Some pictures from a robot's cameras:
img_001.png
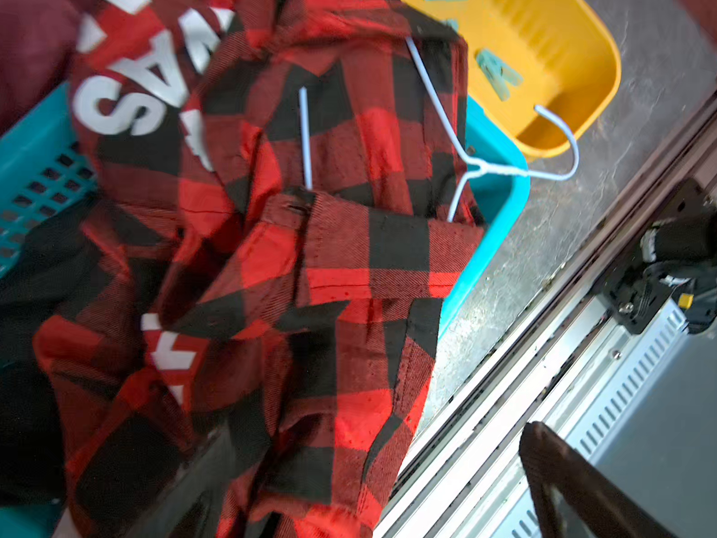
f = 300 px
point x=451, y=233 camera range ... 0.18 metres
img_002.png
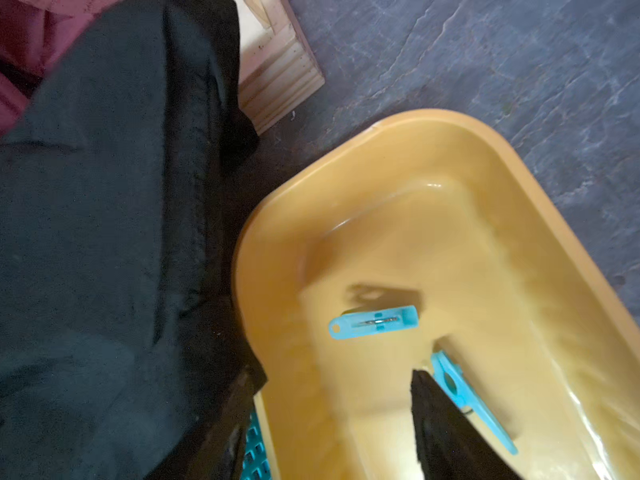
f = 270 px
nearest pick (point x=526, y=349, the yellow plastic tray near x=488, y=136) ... The yellow plastic tray near x=488, y=136
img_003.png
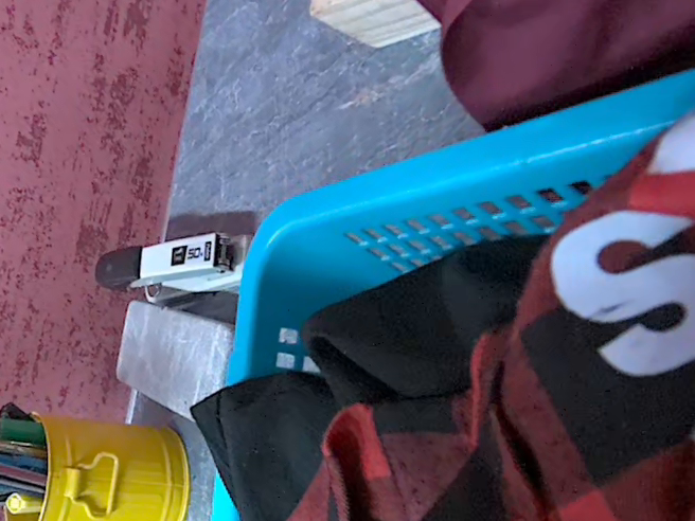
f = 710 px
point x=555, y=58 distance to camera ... 0.23 metres
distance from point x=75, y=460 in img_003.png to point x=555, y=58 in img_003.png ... 0.38 metres
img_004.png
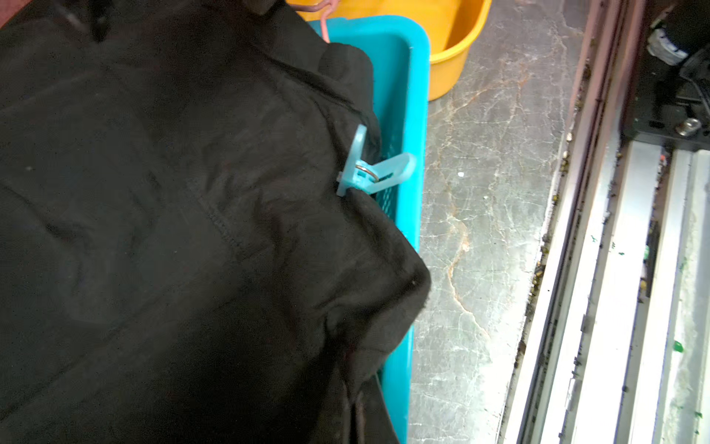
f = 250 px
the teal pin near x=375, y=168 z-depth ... 0.14 metres
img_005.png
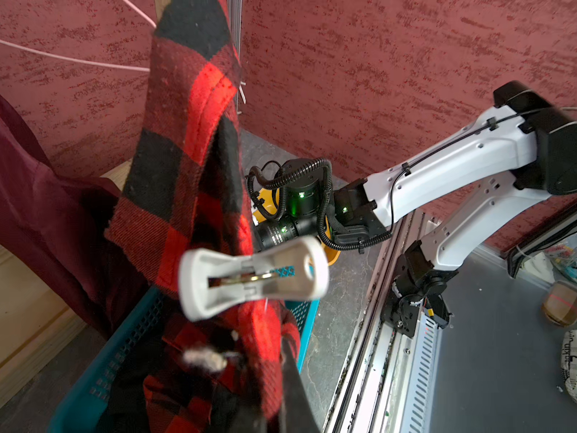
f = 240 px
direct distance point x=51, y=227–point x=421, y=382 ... 0.62 metres
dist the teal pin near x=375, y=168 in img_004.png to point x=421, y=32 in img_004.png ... 0.10 metres
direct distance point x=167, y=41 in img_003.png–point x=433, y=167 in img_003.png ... 0.53 metres
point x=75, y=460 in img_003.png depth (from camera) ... 0.45 metres
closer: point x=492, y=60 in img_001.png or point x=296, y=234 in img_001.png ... Point x=296, y=234 in img_001.png
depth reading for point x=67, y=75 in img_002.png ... 0.13 metres
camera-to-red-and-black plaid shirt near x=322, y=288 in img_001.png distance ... 0.15 metres
